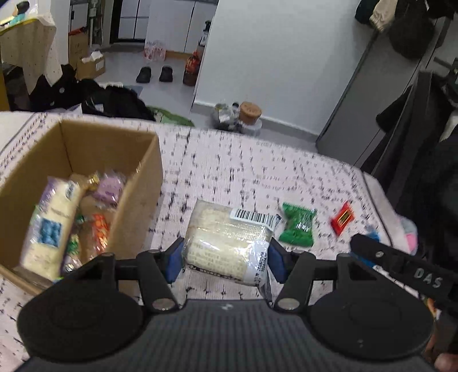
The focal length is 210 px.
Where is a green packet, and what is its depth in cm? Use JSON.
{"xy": [298, 231], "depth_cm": 27.5}
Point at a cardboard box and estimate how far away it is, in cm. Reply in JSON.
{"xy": [80, 147], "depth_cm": 23.9}
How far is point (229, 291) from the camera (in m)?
0.228
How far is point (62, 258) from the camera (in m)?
0.160
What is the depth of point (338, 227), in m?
0.303
